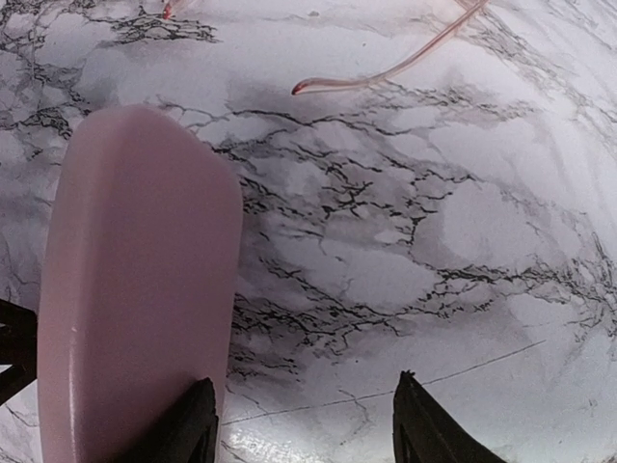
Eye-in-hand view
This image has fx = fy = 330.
Q: Is the point at [181, 169] less than 11 cm from the camera? Yes or no?
A: Yes
Q: So which is further, the point at [440, 268] or the point at [152, 424]? Answer in a sentence.
A: The farther one is the point at [440, 268].
Q: How much depth separates the point at [169, 409] from the point at [259, 369]? Tell me briefly.
A: Around 6.0 cm deeper.
Q: Estimate the camera's range to the point at [143, 262]. Tell me briefly.
A: Looks like 6.8 cm.
Q: is the point at [201, 181] closer than 4 cm to the camera
Yes or no?
A: No
